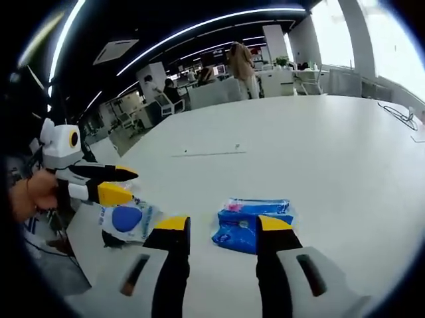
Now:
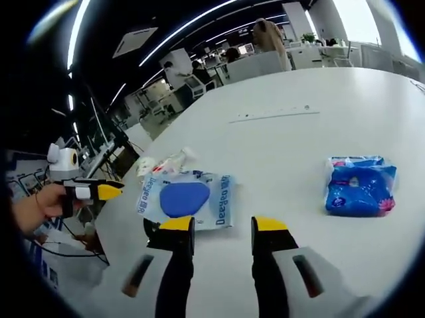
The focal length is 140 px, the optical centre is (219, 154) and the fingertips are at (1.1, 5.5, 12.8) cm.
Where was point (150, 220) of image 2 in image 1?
[106, 231]
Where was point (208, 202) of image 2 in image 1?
[140, 222]
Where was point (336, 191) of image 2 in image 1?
[226, 229]
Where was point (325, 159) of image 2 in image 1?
[227, 200]
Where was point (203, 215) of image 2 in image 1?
[136, 231]
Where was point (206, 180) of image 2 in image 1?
[141, 207]
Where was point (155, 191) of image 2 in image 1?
[109, 210]
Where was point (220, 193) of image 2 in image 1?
[146, 218]
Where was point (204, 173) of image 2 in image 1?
[141, 201]
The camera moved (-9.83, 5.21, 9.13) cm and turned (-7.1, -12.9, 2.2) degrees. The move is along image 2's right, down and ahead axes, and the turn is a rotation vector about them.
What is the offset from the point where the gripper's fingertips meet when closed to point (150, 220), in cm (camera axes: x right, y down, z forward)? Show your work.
In image 1: (106, 231)
Lens distortion: too large to triangulate
Depth by eye ≈ 22.8 cm
Right of the camera ≈ -13.5 cm
Down from the camera ≈ 12.9 cm
Offset = (right, down, depth) - fingertips = (-13.5, 12.9, 22.8) - (1.1, 5.5, 12.8) = (-14.6, 7.4, 10.0) cm
If I closed now, would that point be between the fingertips? no
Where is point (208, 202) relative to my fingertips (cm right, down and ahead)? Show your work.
In image 1: (140, 222)
Lens distortion: too large to triangulate
Depth by eye ≈ 22.8 cm
Right of the camera ≈ -1.9 cm
Down from the camera ≈ 8.1 cm
Offset = (right, down, depth) - fingertips = (-1.9, 8.1, 22.8) - (1.1, 5.5, 12.8) = (-3.0, 2.6, 10.0) cm
If I closed now, would that point be between the fingertips? no
